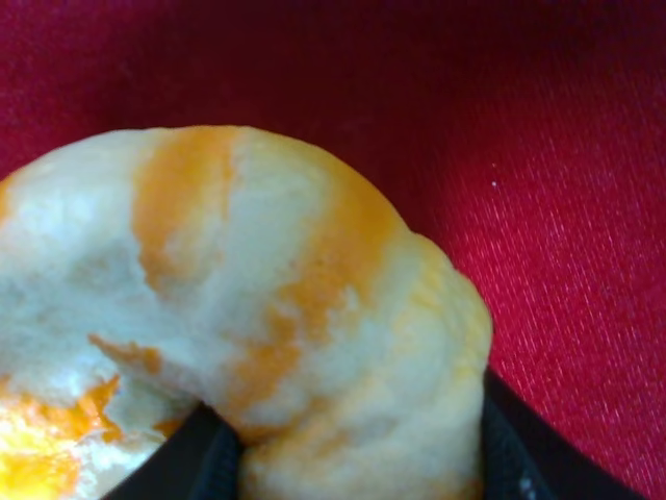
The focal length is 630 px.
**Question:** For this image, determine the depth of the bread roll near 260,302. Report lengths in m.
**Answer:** 0.089 m

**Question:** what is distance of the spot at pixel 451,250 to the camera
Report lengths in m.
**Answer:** 0.196 m

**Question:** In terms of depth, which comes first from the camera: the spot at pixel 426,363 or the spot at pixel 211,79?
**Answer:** The spot at pixel 426,363

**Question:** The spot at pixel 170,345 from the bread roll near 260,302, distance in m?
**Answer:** 0.015 m

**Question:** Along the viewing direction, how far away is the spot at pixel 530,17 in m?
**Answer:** 0.184 m

